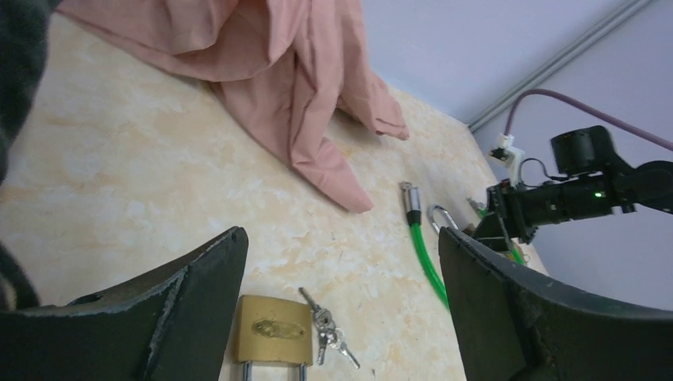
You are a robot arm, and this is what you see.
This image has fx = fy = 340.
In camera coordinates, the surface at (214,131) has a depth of 368 mm.
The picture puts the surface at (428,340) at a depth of 402 mm.
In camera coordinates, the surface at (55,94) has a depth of 281 mm.
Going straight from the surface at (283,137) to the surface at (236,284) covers 280 mm.
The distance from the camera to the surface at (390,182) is 538 mm.
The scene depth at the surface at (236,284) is 134 mm.
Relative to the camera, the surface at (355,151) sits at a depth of 523 mm.
